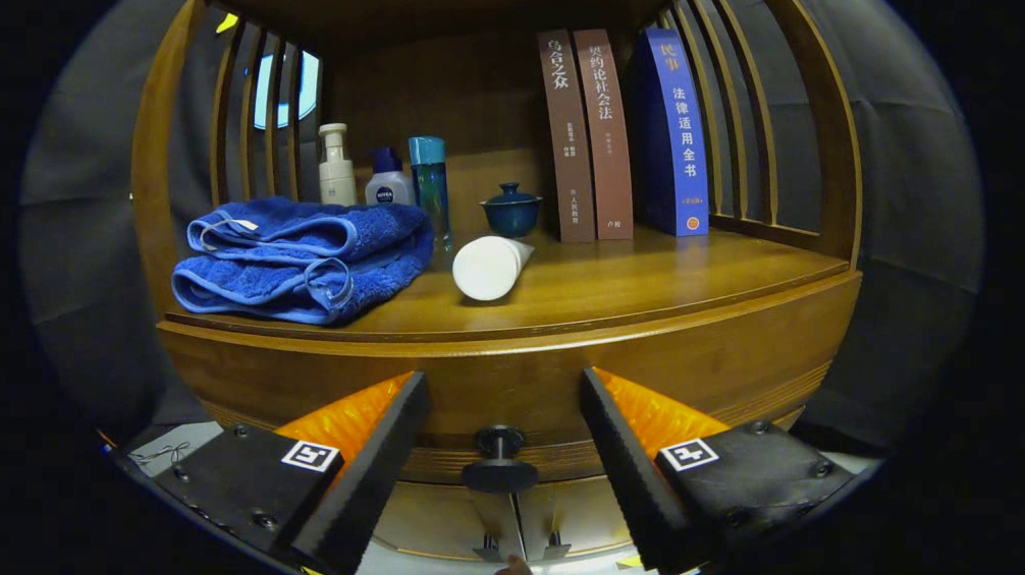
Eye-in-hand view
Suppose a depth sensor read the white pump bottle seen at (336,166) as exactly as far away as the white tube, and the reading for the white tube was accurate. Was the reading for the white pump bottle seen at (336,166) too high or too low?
too low
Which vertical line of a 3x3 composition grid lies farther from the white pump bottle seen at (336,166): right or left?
right
